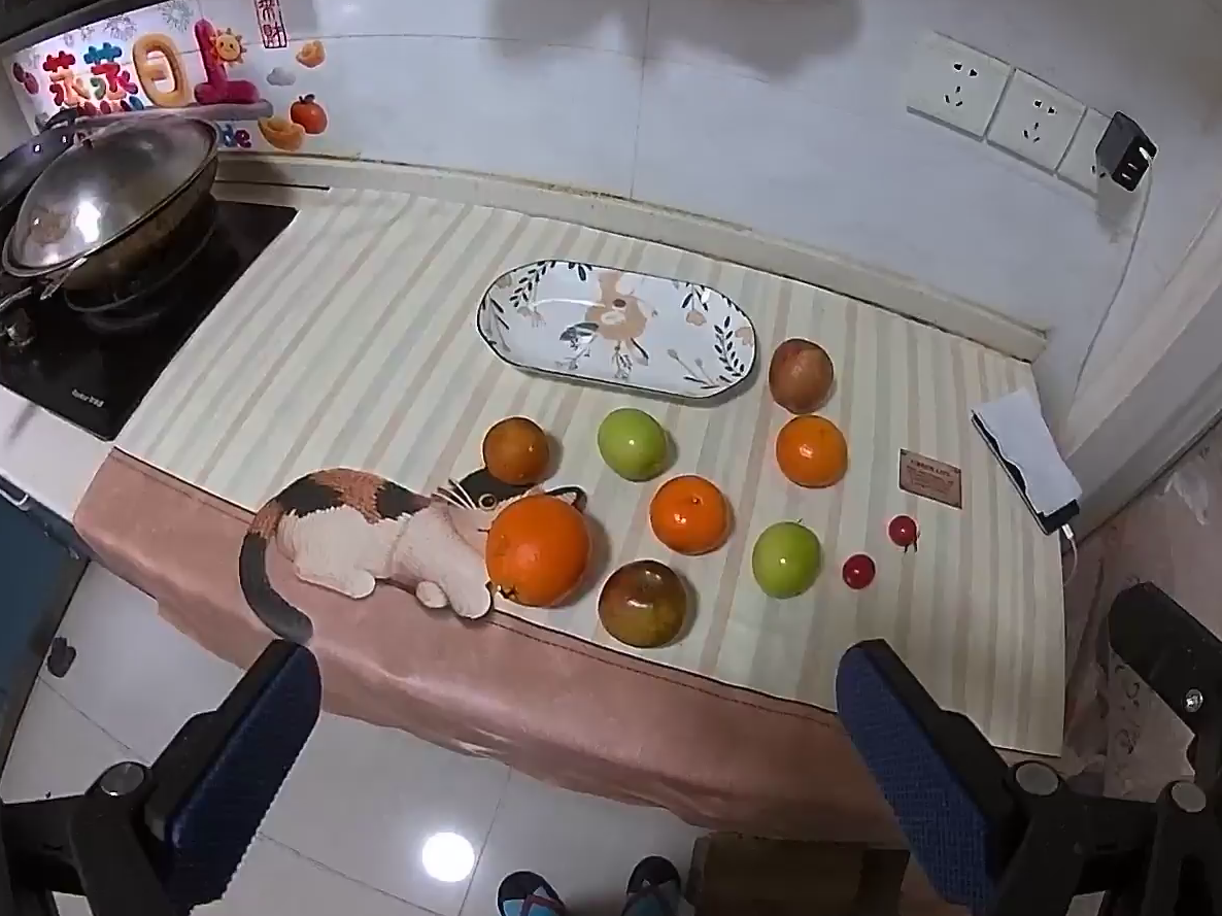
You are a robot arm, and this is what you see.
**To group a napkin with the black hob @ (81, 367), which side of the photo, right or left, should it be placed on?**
Left.

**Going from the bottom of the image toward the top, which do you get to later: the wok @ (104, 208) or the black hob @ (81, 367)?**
The wok.

